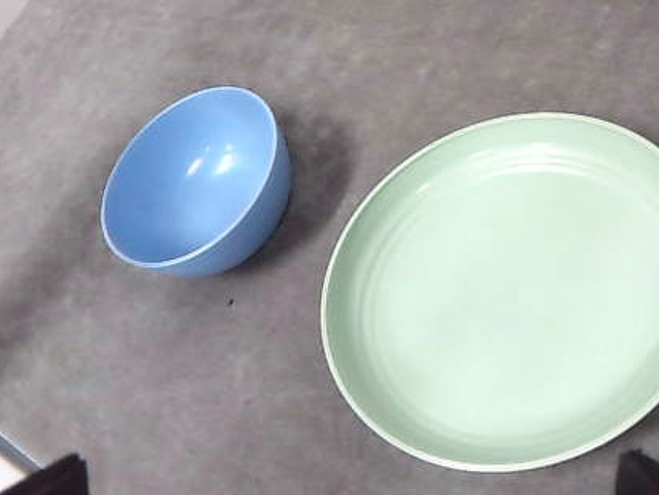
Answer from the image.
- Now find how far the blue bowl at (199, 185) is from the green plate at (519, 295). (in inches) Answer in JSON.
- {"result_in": 10.0}
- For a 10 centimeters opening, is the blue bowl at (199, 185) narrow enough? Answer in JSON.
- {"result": false}
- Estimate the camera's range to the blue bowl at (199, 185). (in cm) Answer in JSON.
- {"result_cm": 51.6}
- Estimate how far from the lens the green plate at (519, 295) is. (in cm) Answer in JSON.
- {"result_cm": 38.0}
